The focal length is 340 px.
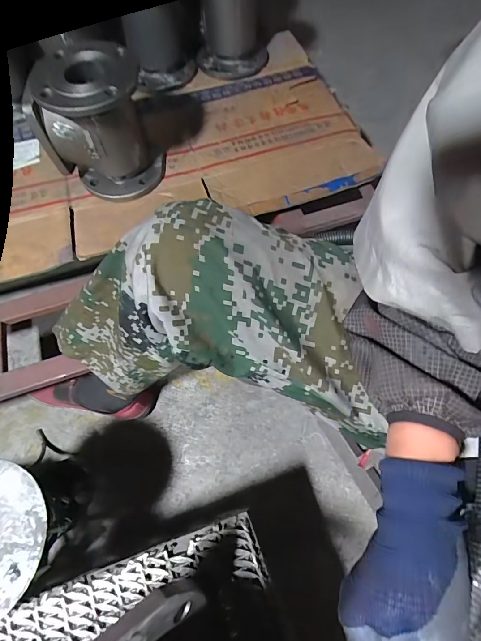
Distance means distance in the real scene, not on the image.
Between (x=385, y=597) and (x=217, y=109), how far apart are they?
2.884 ft

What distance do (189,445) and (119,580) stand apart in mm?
262

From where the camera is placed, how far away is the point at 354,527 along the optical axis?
57.8 centimetres

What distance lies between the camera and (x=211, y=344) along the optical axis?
0.334 meters

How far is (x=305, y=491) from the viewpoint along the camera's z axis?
23.74 inches

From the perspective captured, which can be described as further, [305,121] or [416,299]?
[305,121]

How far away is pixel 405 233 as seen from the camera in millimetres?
230

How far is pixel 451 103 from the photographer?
0.587 ft

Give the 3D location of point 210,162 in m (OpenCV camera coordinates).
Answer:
(-0.066, -0.343, 0.737)

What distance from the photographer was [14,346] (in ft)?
2.295

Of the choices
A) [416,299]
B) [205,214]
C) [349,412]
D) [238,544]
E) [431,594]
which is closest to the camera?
[431,594]

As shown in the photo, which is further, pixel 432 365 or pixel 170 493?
pixel 170 493

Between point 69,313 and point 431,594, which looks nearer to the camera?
point 431,594

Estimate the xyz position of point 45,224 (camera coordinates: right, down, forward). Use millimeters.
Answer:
(-378, -186, 659)

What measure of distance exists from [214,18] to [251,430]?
923mm

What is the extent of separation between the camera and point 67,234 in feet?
2.117

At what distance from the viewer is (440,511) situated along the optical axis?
0.695 ft

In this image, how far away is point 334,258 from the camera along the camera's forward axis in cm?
32.8

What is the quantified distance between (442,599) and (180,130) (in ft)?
2.802

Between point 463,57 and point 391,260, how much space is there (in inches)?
4.51

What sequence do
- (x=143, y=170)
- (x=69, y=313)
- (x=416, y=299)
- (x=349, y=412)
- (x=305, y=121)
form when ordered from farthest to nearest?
(x=305, y=121) > (x=143, y=170) > (x=69, y=313) > (x=349, y=412) > (x=416, y=299)

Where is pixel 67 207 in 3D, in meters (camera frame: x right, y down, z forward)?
(-0.345, -0.225, 0.676)

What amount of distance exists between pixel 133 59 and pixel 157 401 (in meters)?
0.604
